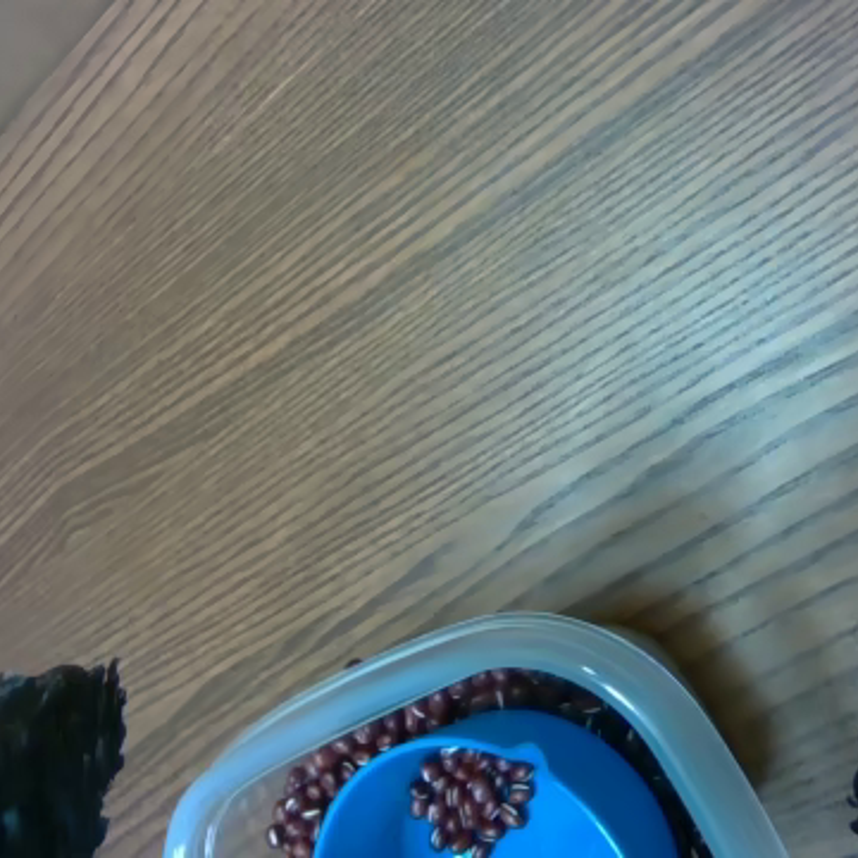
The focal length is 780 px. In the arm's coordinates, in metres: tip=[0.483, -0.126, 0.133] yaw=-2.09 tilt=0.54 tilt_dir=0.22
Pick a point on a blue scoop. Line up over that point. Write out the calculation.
Blue scoop: at (592, 811)
Where the gripper would land: (684, 532)
Gap right in the picture ~ -0.009 m
Gap up in the picture ~ -0.052 m
Picture right, in the arm's axes = (cos(yaw), sin(yaw)) = (cos(-2.09), sin(-2.09)) = (-0.496, -0.868)
Picture up, in the arm's axes = (-sin(yaw), cos(yaw)) = (0.868, -0.496)
Move = gap right * picture right + gap up * picture up = -0.009 * (-0.496, -0.868) + (-0.052) * (0.868, -0.496) = (-0.041, 0.034) m
Goal = tip + move = (0.483, -0.126) + (-0.041, 0.034) = (0.442, -0.092) m
Distance to move = sqrt((-0.041)**2 + 0.034**2) = 0.053 m
Lined up before moving (within 0.02 m)? 0.053 >= 0.02, so no
